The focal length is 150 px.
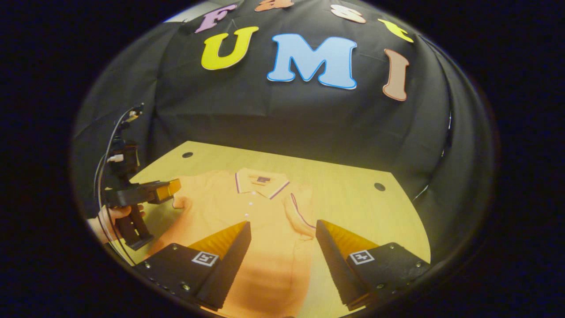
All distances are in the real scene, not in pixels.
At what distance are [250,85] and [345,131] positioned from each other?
1.490ft

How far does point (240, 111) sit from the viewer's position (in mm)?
549

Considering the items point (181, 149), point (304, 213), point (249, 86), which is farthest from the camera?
point (181, 149)

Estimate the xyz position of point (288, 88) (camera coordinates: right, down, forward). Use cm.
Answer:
(1.9, -32.8, 48.2)

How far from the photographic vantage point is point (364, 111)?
1.564 feet

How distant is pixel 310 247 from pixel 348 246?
0.21 m

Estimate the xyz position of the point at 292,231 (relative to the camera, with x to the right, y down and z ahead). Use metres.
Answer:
(0.022, 0.173, 0.280)

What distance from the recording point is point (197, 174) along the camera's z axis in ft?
1.38

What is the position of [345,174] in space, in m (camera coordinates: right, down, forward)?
(0.248, 0.052, 0.517)

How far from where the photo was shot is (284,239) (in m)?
0.26

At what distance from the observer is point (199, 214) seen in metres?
0.28

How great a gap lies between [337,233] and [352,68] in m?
0.62

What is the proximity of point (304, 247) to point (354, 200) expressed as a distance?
23.8 centimetres

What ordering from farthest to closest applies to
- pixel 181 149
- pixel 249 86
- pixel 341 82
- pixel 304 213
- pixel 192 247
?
pixel 181 149 → pixel 249 86 → pixel 341 82 → pixel 304 213 → pixel 192 247

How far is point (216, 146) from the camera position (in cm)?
62.0

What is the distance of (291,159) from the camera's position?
0.58 metres

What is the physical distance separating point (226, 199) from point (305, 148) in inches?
15.75

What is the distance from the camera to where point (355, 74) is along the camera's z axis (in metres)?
0.40

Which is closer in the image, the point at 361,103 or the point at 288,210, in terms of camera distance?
the point at 288,210

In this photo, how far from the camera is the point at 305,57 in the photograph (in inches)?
15.87

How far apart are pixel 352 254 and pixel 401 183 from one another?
786 millimetres

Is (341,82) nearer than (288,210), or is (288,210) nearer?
(288,210)
